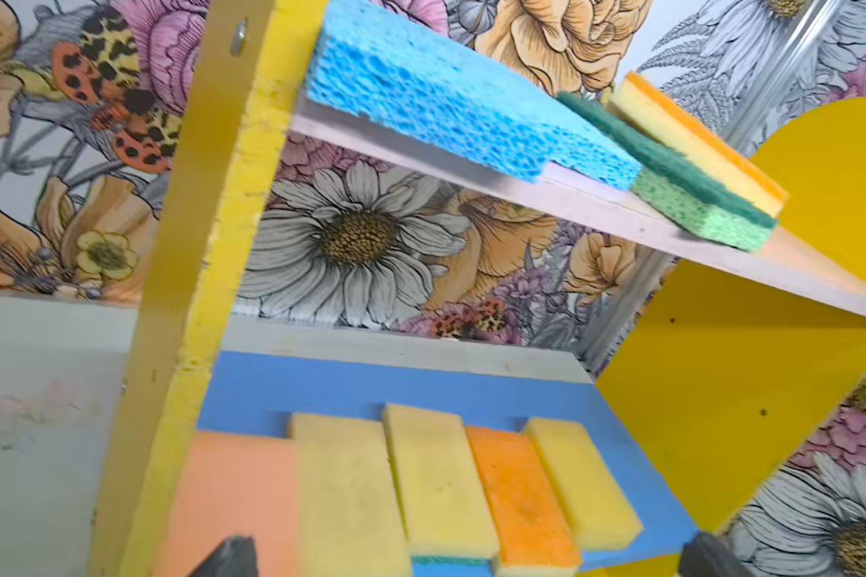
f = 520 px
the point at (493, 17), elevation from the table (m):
0.440
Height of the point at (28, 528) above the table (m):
0.000
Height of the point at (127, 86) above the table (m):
0.227
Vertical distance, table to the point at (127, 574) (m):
0.213
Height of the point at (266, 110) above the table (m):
0.396
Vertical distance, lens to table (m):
0.440
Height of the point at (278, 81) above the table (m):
0.404
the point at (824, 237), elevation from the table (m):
0.423
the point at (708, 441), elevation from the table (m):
0.211
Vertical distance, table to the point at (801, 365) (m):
0.327
